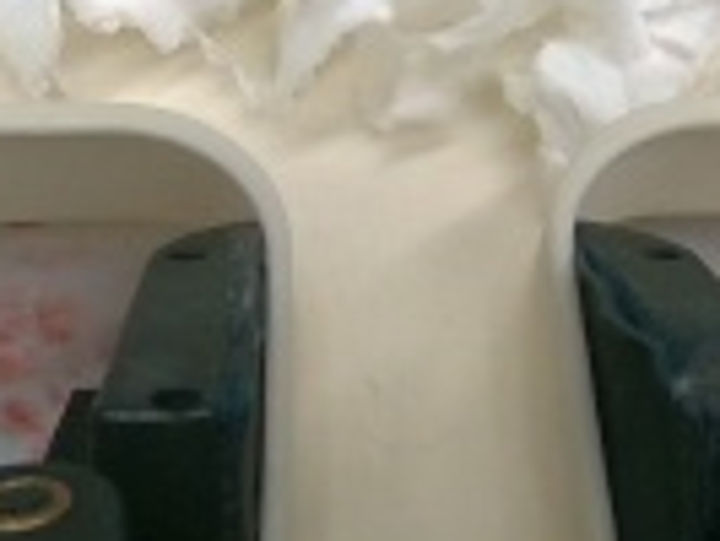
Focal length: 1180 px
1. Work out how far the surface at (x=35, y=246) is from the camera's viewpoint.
0.135 meters.
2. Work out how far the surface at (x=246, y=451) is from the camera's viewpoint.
0.076 meters.
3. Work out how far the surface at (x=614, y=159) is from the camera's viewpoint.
0.098 meters.
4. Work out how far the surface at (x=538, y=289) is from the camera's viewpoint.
0.103 meters.
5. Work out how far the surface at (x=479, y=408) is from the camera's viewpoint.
0.101 meters.
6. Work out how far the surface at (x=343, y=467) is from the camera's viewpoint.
0.098 meters.
